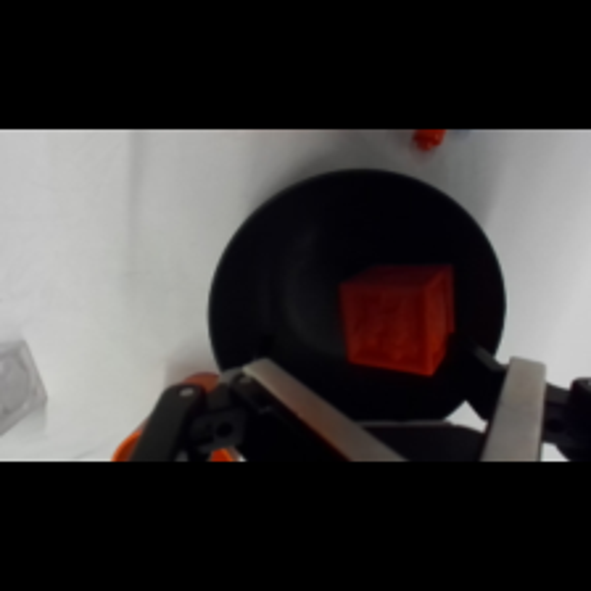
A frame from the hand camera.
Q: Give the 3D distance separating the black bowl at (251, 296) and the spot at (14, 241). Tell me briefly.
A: Looks like 18.3 centimeters.
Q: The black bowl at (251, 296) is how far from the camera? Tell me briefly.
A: Roughly 22.3 centimeters from the viewpoint.
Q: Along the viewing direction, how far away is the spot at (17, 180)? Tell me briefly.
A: Estimated at 22.5 centimeters.
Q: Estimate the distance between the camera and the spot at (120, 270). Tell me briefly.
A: Somewhere near 24.3 centimeters.
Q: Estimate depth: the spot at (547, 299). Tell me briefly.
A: 24.9 centimeters.
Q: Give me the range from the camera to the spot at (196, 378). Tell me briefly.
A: I'd estimate 25.8 centimeters.
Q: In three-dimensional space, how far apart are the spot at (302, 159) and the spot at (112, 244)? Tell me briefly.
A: Around 15.3 centimeters.
